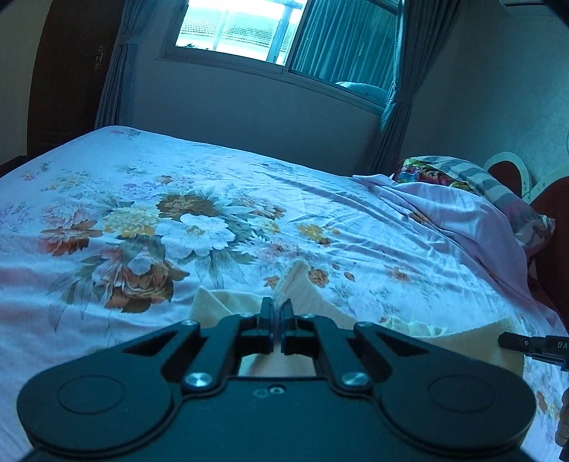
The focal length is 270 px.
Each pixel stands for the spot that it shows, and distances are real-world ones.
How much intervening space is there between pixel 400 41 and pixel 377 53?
4.131 ft

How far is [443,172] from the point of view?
91.5 cm

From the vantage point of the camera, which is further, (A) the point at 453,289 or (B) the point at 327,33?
(B) the point at 327,33

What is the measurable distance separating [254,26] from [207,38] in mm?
344

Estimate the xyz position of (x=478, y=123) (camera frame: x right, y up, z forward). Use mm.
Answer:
(1356, 792, 1273)

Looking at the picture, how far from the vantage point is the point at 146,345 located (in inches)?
2.96

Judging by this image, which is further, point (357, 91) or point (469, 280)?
point (357, 91)

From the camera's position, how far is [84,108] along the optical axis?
1333 mm

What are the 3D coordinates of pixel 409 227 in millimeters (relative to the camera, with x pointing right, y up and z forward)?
(428, 44, 788)

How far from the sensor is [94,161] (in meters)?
0.58

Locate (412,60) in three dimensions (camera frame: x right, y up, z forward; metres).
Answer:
(0.954, 1.275, 1.364)

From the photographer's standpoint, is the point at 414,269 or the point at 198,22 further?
the point at 198,22

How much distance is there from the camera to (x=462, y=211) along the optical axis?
716mm

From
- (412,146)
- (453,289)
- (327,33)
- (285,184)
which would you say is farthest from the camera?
(327,33)

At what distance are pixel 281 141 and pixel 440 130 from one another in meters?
1.26

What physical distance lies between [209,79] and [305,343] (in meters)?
1.79

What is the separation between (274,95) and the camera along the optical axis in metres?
1.55

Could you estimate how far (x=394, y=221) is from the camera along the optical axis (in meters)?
0.80

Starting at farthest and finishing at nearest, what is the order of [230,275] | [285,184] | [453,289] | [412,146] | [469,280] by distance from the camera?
1. [412,146]
2. [285,184]
3. [469,280]
4. [453,289]
5. [230,275]

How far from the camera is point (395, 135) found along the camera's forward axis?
1.63 m

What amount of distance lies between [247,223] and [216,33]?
5.793 ft

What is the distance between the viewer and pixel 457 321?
41.0 centimetres

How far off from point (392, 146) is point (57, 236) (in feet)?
6.22
